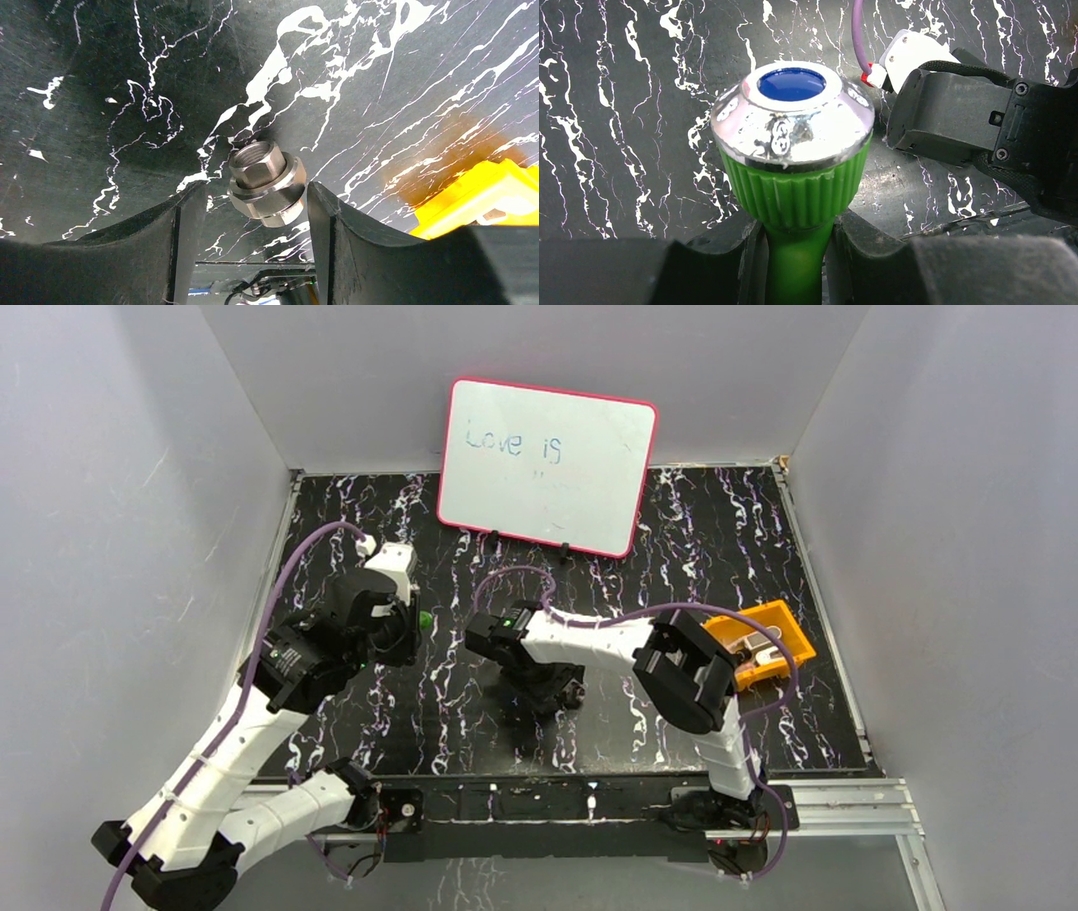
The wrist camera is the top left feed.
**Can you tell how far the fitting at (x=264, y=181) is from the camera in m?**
0.136 meters

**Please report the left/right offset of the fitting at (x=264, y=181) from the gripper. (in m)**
0.005 meters right

